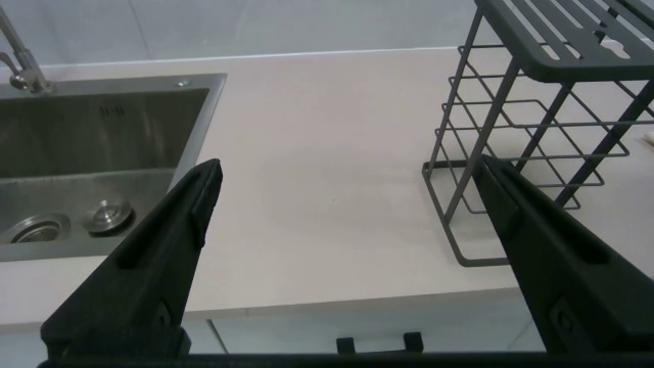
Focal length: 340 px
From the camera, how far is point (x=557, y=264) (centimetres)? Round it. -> approximately 8 centimetres
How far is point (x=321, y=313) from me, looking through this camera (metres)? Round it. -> approximately 0.33 metres
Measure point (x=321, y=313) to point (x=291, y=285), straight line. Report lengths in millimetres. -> approximately 45 millimetres
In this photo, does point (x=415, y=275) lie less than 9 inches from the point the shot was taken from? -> no
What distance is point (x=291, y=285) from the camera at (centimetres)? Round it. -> approximately 32 centimetres
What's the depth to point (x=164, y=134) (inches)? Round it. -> approximately 24 inches
